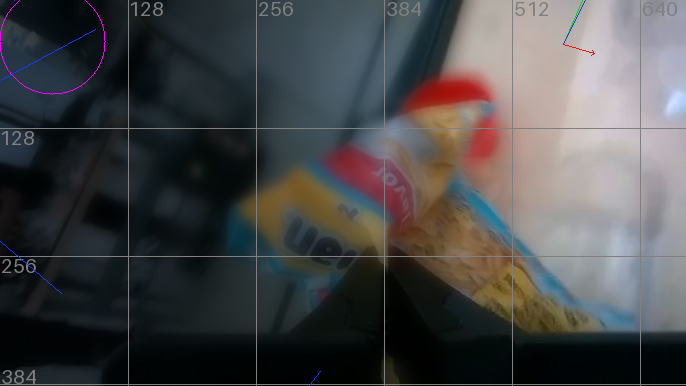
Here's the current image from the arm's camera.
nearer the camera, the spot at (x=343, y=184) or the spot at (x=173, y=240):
the spot at (x=343, y=184)
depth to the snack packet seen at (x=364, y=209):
4.2 inches
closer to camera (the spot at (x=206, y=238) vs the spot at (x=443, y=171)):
the spot at (x=443, y=171)
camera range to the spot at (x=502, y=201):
13.3 inches
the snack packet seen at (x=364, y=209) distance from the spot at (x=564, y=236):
10.2 inches
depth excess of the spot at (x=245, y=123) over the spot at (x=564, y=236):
98.8 inches
